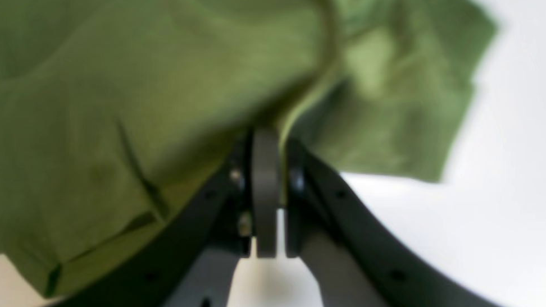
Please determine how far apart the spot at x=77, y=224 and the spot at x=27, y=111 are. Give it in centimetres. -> I'd say 5.7 centimetres.
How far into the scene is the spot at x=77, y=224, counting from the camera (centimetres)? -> I'd say 13.3 centimetres.
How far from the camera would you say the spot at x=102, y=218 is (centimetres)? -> It's about 13.1 centimetres away.
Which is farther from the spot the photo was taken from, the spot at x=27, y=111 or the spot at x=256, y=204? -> The spot at x=27, y=111.
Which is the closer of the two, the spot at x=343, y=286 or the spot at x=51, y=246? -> Closer: the spot at x=343, y=286
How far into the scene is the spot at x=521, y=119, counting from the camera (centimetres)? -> I'd estimate 15.0 centimetres.
